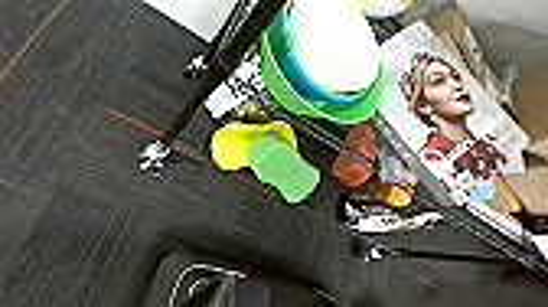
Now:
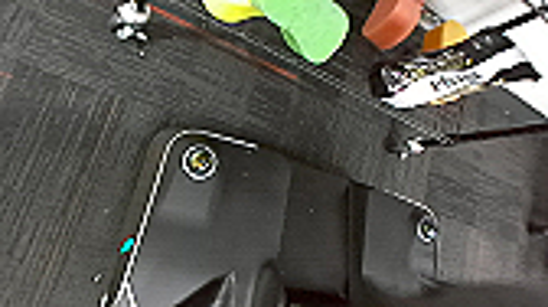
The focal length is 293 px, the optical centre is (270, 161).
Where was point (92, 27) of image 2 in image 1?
[121, 156]
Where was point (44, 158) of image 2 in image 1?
[64, 268]
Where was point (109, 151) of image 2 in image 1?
[118, 260]
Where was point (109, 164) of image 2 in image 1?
[116, 272]
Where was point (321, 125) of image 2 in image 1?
[297, 232]
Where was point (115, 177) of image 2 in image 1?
[121, 284]
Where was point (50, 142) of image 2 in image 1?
[72, 253]
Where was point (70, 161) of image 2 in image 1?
[85, 270]
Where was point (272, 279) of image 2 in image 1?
out of view
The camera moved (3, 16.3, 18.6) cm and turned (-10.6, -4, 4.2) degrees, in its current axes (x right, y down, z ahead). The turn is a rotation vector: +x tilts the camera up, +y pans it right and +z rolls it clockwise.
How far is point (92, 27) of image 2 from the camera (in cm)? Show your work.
Same point in image 1: (121, 156)
Lens distortion: small
Without the rotation = (121, 156) rotated by (10.6, 4, -4.2) degrees = (142, 112)
Shift in y = 112 - 27 = 85 px
Pixels from centre = 112 - 161 = -49 px
Depth = (focal length * move down - pixels from centre * move ahead) / shift = (293 * 16.3 - (-49) * 18.6) / 85 = (4775.9 - (-911.4)) / 85 = 5687.3 / 85 = 66.9 cm
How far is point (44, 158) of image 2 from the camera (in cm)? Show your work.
Same point in image 1: (64, 268)
Lens distortion: small
Without the rotation = (64, 268) rotated by (10.6, 4, -4.2) degrees = (108, 219)
Shift in x = 108 - 44 = 64 px
Pixels from centre = 108 - 270 = -162 px
Depth = (focal length * move right - pixels from centre * move ahead) / shift = (293 * 3 - (-162) * 18.6) / 64 = (879 - (-3013.2)) / 64 = 3892.2 / 64 = 60.8 cm
